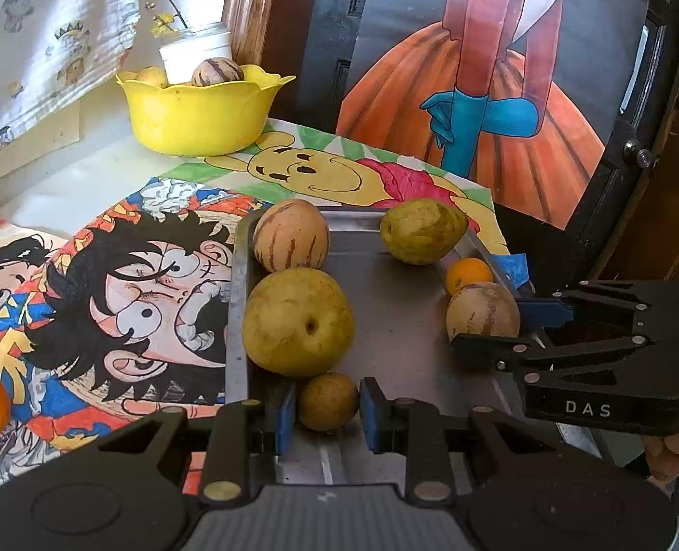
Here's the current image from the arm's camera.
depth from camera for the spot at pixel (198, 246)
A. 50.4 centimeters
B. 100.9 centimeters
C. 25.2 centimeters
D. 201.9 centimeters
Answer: C
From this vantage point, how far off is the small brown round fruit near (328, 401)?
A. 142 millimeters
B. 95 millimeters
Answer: A
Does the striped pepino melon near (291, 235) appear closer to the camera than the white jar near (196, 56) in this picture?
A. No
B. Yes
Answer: B
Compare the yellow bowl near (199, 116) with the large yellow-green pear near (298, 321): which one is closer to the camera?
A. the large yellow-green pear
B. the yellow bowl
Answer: A
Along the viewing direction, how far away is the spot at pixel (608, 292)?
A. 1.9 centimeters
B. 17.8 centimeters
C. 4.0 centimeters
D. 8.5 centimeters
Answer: B
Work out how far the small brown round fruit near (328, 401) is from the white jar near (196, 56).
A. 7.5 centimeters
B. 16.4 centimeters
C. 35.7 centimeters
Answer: C
